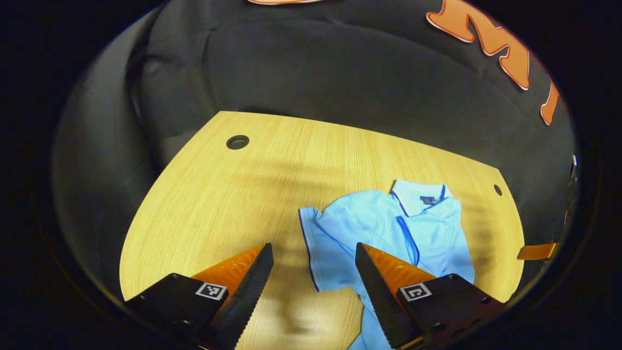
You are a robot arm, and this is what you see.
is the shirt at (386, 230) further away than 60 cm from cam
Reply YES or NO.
NO
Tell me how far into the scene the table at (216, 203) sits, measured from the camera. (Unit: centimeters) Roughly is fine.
about 28 cm
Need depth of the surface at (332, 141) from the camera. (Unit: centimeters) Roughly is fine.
about 42 cm
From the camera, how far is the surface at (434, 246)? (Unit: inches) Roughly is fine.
about 9 in
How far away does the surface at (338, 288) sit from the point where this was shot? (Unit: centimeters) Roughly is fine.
about 20 cm
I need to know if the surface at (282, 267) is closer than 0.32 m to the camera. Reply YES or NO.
YES
